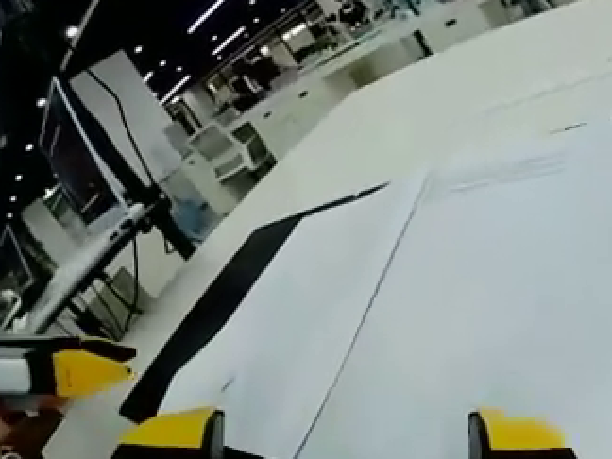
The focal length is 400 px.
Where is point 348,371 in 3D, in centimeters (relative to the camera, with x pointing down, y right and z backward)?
(8.2, 2.4, -22.1)

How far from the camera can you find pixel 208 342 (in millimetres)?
380

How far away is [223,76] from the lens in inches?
206.59

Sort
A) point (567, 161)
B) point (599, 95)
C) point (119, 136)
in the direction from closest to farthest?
point (567, 161) → point (599, 95) → point (119, 136)

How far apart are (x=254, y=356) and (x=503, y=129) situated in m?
0.33

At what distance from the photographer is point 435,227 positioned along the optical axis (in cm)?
29.0

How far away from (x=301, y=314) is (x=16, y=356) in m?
0.21

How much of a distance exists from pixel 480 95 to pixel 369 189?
0.23m

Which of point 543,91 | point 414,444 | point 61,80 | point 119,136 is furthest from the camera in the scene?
point 119,136

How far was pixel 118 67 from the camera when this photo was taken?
4.40 m

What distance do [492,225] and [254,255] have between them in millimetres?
318

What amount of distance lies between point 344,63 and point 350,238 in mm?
2495

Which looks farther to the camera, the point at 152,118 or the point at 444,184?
the point at 152,118

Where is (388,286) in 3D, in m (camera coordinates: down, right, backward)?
(0.039, 0.056, -0.267)

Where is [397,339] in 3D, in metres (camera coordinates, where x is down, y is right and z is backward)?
(0.063, 0.052, -0.219)

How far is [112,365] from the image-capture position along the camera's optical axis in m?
0.21

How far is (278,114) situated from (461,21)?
57.36 inches

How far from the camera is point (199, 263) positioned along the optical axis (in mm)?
628

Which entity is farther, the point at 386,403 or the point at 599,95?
the point at 599,95

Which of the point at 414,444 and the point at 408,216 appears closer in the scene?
the point at 414,444

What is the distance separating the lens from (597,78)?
337 mm

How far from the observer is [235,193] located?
3.60 metres

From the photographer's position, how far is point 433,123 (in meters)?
0.51
